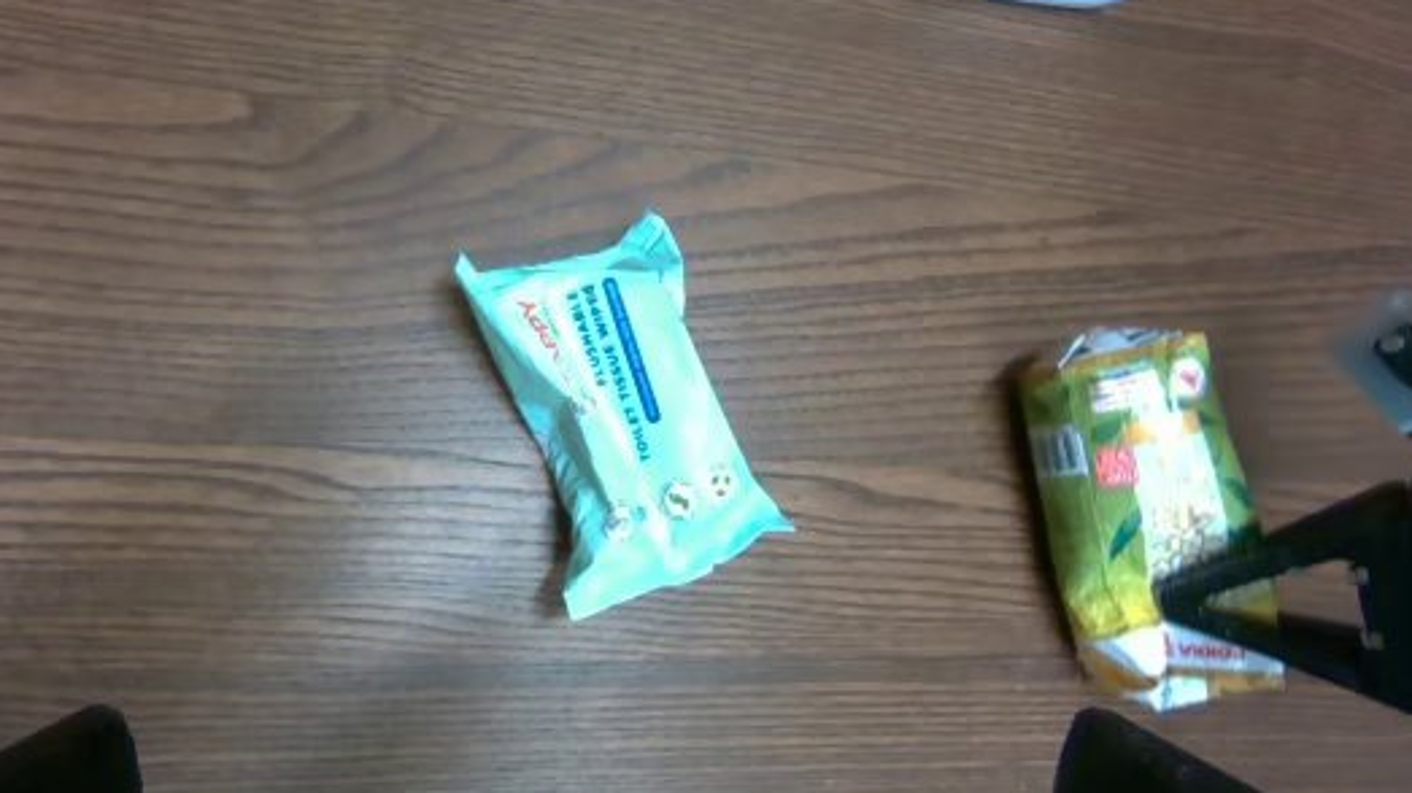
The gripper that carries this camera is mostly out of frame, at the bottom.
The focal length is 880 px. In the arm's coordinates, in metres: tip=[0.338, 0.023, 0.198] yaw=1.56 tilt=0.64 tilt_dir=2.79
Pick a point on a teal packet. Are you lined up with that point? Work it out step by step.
Teal packet: at (581, 314)
Going straight down, the gripper lands at: (426, 635)
Gap right in the image: about 0.044 m
Gap up in the image: about 0.104 m
Image right, in the arm's axes = (cos(yaw), sin(yaw)) = (cos(1.56), sin(1.56)) = (0.011, 1.000)
Image up, in the arm's axes = (-sin(yaw), cos(yaw)) = (-1.000, 0.011)
Move = gap right * image right + gap up * image up = 0.044 * (0.011, 1.000) + 0.104 * (-1.000, 0.011) = (-0.104, 0.045) m
New position = tip + move = (0.338, 0.023) + (-0.104, 0.045) = (0.234, 0.068) m
Distance to move = sqrt((-0.104)^2 + 0.045^2) = 0.113 m
Lined up (within 0.02 m)? 0.113 >= 0.02, so no
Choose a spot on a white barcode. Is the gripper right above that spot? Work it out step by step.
White barcode: at (1059, 457)
Going straight down, the gripper lands at: (426, 635)
Gap right in the image: about 0.231 m
Gap up in the image: about 0.066 m
Image right, in the arm's axes = (cos(yaw), sin(yaw)) = (cos(1.56), sin(1.56)) = (0.011, 1.000)
Image up, in the arm's axes = (-sin(yaw), cos(yaw)) = (-1.000, 0.011)
Move = gap right * image right + gap up * image up = 0.231 * (0.011, 1.000) + 0.066 * (-1.000, 0.011) = (-0.063, 0.232) m
New position = tip + move = (0.338, 0.023) + (-0.063, 0.232) = (0.275, 0.255) m
Distance to move = sqrt((-0.063)^2 + 0.232^2) = 0.240 m
Lined up (within 0.02 m)? 0.240 >= 0.02, so no
